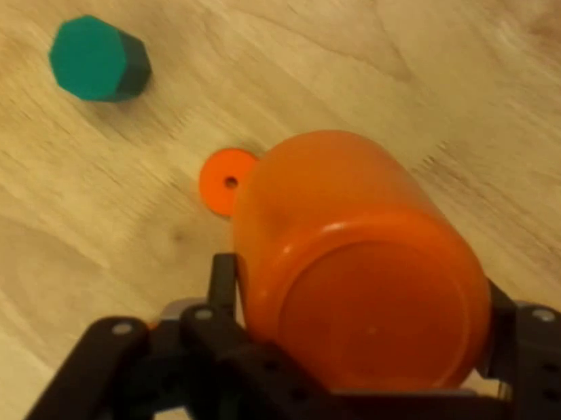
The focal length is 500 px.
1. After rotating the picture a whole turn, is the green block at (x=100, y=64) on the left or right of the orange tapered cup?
Left
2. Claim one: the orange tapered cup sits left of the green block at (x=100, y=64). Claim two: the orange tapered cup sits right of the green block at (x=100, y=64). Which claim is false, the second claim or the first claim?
The first claim
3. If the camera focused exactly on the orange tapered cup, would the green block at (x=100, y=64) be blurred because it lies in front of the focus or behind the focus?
Behind the focus
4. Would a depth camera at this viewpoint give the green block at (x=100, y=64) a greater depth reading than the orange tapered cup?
Yes
